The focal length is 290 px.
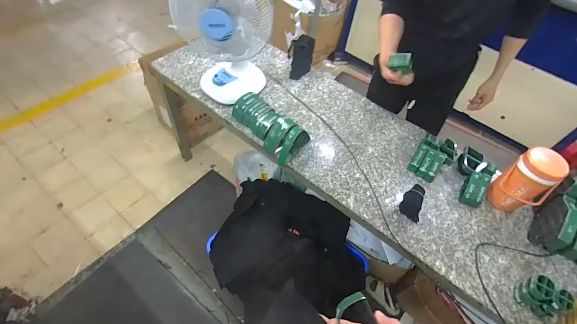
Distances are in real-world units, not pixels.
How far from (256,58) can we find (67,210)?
1420 millimetres

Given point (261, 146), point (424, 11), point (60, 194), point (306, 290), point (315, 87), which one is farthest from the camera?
point (60, 194)

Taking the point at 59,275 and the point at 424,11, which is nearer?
the point at 424,11

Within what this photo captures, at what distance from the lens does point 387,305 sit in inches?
58.17

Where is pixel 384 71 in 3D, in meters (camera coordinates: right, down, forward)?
(0.289, -0.274, 0.885)

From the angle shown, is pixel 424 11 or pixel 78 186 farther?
pixel 78 186

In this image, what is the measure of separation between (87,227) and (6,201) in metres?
0.55

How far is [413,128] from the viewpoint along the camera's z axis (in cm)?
132.0

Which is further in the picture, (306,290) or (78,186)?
(78,186)

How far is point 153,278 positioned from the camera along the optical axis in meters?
1.50

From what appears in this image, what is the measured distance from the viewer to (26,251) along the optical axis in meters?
1.58

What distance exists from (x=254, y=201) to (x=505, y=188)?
964mm

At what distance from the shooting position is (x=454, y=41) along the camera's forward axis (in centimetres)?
102.7

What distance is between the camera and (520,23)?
3.388 ft

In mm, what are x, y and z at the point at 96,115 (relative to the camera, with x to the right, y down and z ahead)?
(-1412, -344, 2159)

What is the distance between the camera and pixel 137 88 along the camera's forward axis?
233.3 centimetres

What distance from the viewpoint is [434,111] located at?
1.27 metres

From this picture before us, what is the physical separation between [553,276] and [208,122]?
1.86 metres

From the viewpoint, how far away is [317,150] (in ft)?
3.88

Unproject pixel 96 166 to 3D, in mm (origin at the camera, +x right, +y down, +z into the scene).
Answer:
(-1261, 28, 1932)

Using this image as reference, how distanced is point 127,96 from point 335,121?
1.80 m

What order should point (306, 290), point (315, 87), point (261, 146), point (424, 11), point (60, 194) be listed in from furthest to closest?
point (60, 194) → point (315, 87) → point (261, 146) → point (306, 290) → point (424, 11)

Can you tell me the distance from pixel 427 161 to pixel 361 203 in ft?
1.04
